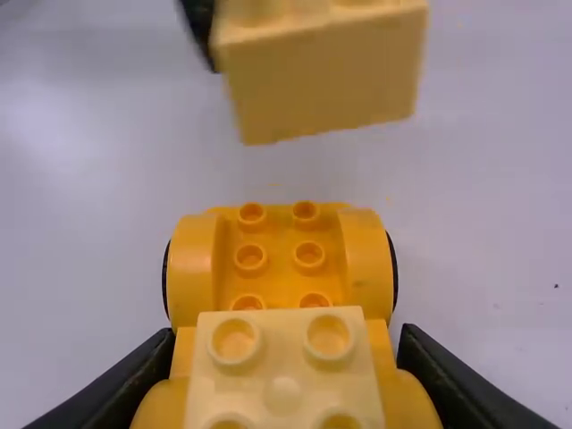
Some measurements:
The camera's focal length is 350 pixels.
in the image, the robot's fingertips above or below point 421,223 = below
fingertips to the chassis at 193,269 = 3.5 centimeters
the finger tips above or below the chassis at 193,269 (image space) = below
